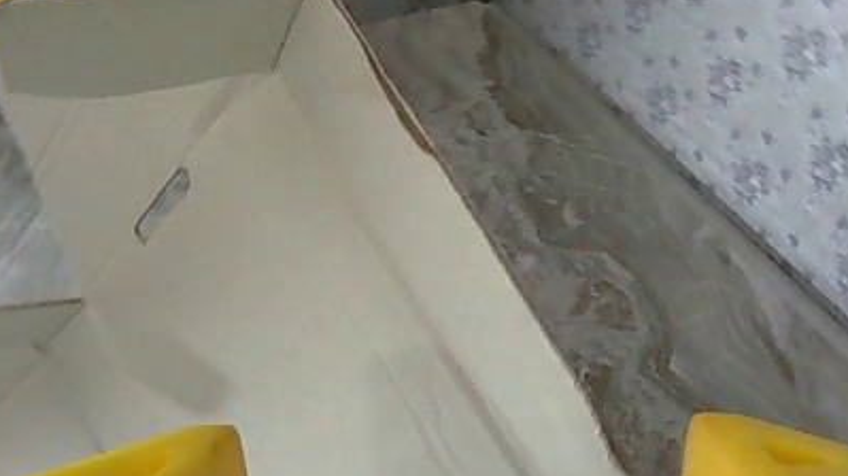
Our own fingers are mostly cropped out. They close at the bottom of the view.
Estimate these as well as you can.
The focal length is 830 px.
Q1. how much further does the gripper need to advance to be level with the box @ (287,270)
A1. 8.9 centimetres.

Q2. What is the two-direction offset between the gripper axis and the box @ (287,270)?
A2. Left by 3.9 centimetres and down by 3.4 centimetres.

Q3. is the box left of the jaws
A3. Yes.

